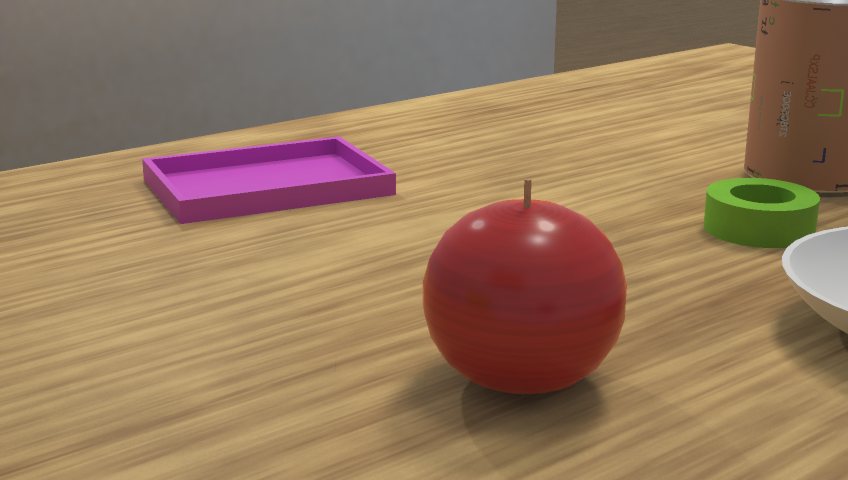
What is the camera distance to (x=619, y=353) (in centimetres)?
46.7

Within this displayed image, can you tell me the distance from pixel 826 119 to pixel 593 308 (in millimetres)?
296

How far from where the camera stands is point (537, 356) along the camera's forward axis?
0.40 meters

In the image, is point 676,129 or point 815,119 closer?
point 815,119

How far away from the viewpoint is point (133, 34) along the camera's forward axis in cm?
97.9

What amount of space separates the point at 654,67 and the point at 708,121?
181mm

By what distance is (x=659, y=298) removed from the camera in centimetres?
52.0

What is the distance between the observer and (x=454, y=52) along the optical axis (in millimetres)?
1198

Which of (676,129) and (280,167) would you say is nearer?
(280,167)

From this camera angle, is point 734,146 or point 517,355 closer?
point 517,355

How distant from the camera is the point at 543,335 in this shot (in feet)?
1.31

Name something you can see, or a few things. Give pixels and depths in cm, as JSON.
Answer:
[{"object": "tray", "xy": [263, 174], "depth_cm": 68.4}]

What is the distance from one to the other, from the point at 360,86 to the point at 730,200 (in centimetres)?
60.1

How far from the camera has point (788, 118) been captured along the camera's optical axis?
2.123ft

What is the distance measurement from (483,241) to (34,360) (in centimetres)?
18.3

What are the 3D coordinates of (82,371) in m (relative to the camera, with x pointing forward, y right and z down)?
(0.451, -0.129, 0.050)

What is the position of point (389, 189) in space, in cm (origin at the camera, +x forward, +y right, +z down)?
(65.5, -1.9, -2.8)

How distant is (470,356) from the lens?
0.41 m
